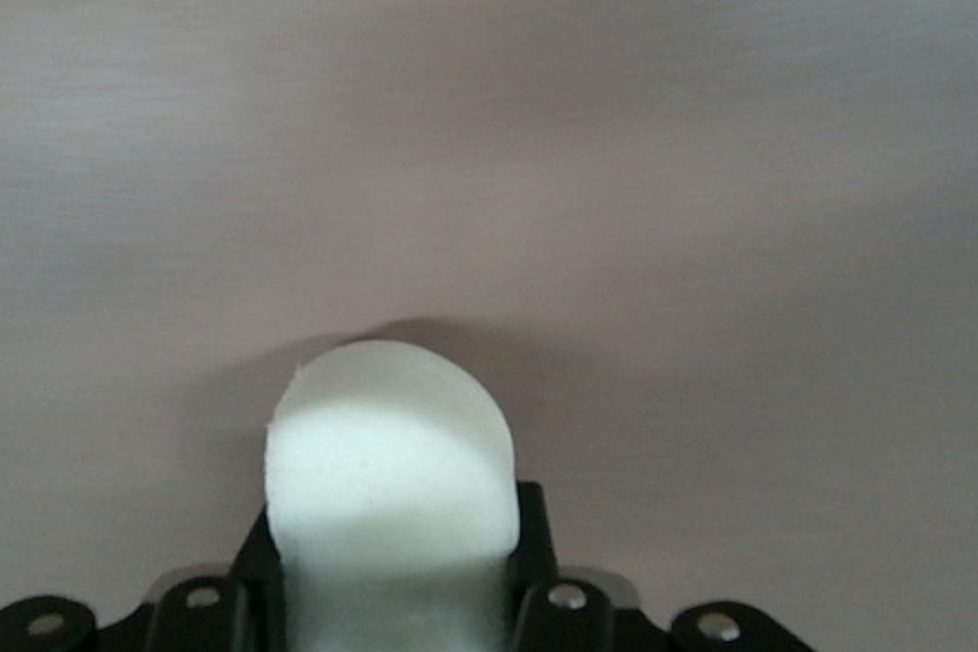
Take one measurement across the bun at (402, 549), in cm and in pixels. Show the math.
Real size ≈ 3.8 cm
Edge pixels: (276, 549), (514, 549)
Size in pixels = 514 - 276 = 238 px
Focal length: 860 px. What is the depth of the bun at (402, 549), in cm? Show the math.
Depth = focal length * real size / size in pixels = 860 * 3.8 / 238 = 13.7 cm
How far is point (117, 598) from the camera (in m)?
0.17
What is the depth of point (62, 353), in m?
0.17
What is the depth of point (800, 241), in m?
0.16
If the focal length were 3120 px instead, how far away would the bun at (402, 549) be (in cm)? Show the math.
Depth = focal length * real size / size in pixels = 3120 * 3.8 / 238 = 49.8 cm
